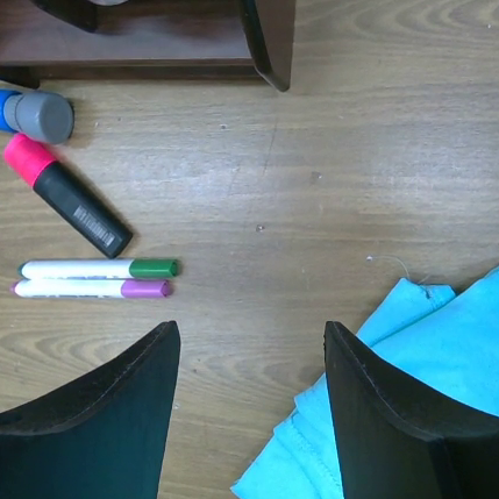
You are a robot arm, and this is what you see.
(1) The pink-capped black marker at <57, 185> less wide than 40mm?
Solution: Yes.
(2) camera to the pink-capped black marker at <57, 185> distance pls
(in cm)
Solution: 30.5cm.
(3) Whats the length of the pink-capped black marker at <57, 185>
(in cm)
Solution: 10.7cm.
